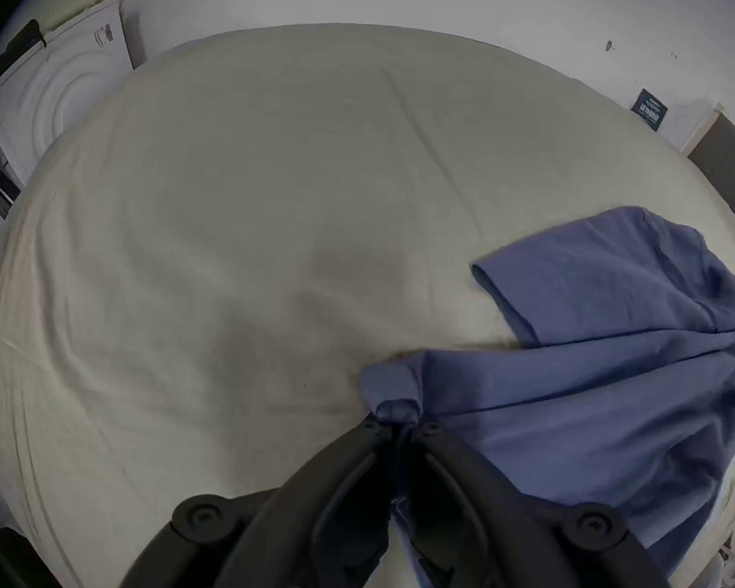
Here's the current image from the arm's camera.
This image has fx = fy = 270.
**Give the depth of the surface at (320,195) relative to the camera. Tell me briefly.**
From the lens, the surface at (320,195) is about 14 centimetres away.

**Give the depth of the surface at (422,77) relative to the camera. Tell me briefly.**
From the lens, the surface at (422,77) is about 25 centimetres away.

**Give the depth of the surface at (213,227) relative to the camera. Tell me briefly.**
From the lens, the surface at (213,227) is about 14 centimetres away.

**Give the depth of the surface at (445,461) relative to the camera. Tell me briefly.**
From the lens, the surface at (445,461) is about 7 centimetres away.

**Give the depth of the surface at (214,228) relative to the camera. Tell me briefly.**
From the lens, the surface at (214,228) is about 14 centimetres away.

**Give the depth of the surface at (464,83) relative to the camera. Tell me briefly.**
From the lens, the surface at (464,83) is about 25 centimetres away.

